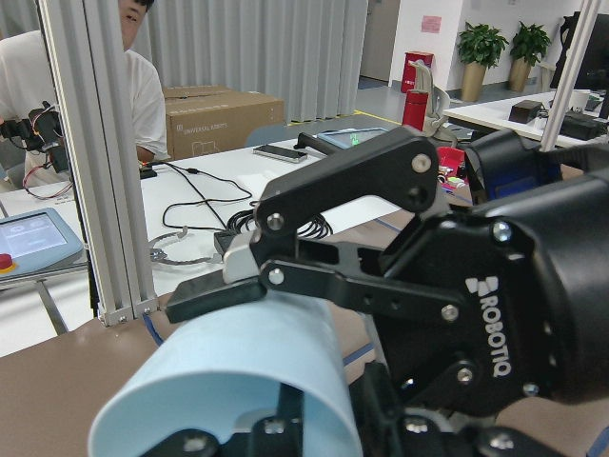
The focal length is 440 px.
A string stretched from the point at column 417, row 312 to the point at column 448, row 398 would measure 3.7 cm.
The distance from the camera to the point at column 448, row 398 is 15.9 cm.
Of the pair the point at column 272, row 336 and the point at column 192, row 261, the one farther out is the point at column 192, row 261.
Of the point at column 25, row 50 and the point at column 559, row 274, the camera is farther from the point at column 25, row 50.
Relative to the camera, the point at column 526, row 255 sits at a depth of 13.9 cm.
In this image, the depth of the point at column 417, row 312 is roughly 14.9 cm.
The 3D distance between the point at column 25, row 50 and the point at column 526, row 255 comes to 150.5 cm.
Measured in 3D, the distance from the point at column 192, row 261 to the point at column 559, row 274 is 74.6 cm.
